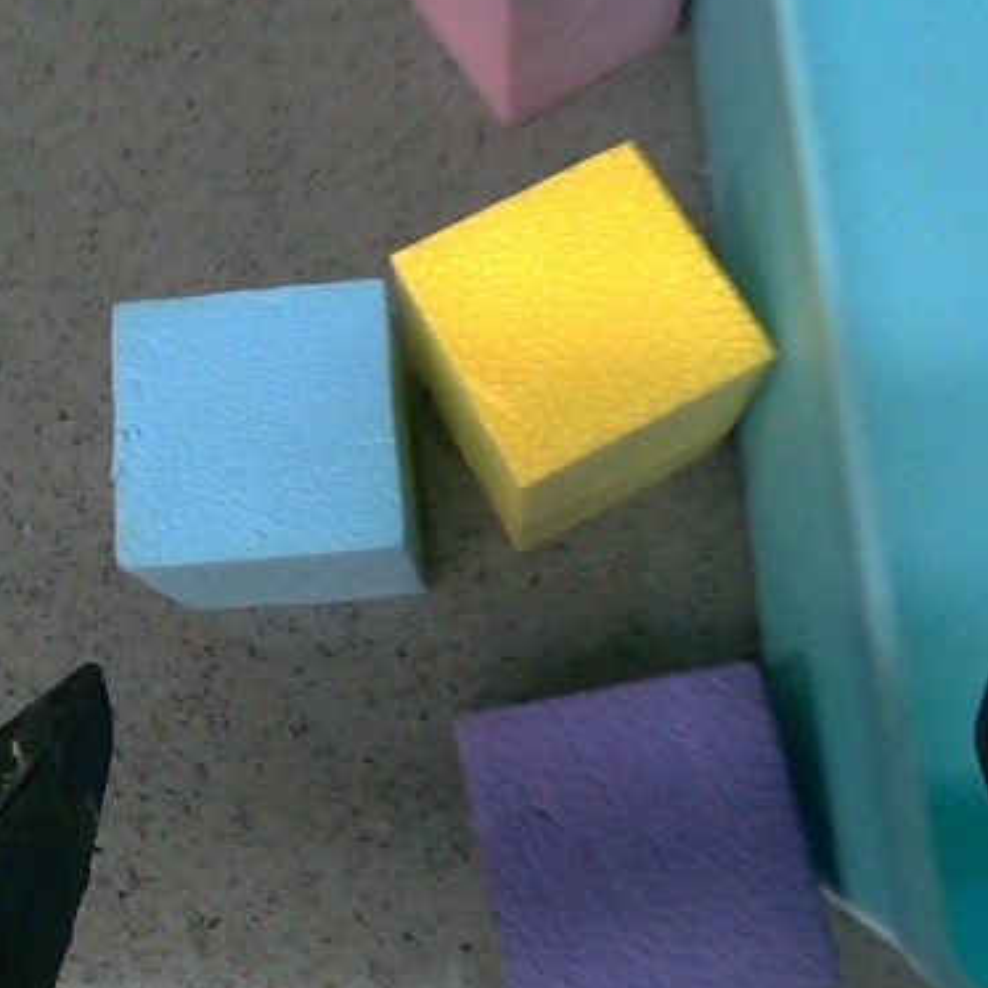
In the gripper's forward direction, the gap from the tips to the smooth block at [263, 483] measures 10 cm.
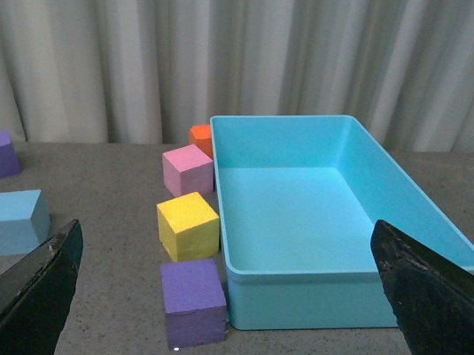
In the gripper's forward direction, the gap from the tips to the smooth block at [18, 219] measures 25 cm.
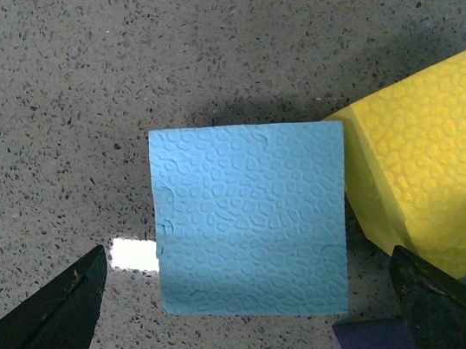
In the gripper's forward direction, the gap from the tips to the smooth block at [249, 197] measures 1 cm.
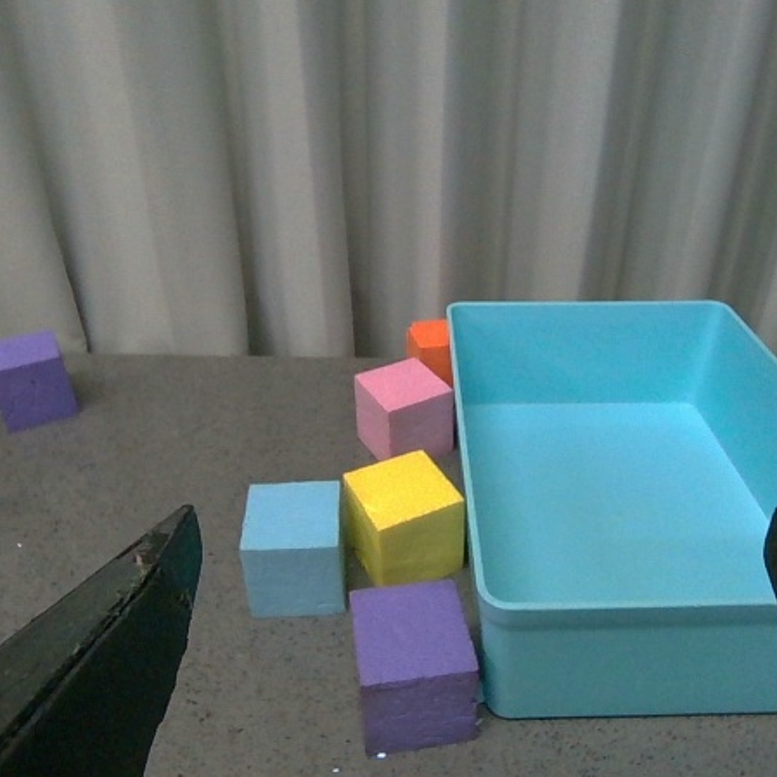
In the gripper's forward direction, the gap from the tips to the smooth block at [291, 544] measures 23 cm.
